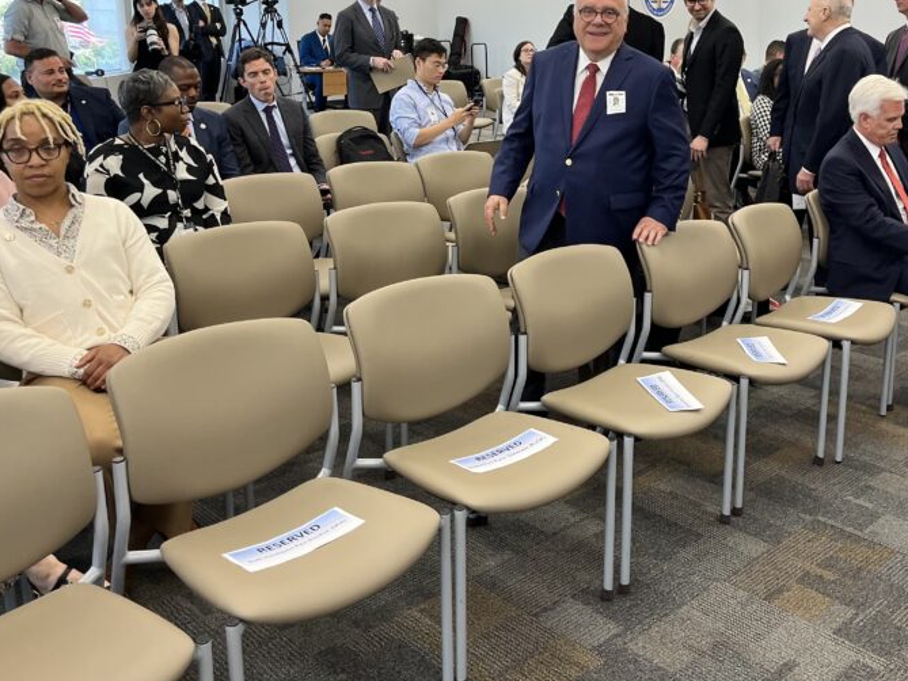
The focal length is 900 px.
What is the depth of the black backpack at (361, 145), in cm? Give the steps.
Opposite edges: (335, 153), (389, 148)
Physical size ≈ 32.1 cm
Size in the image = sqrt((389 - 335)^2 + (153 - 148)^2) = 54 px
Depth = focal length * physical size / size in the image = 900 * 32.1 / 54 = 535.0 cm
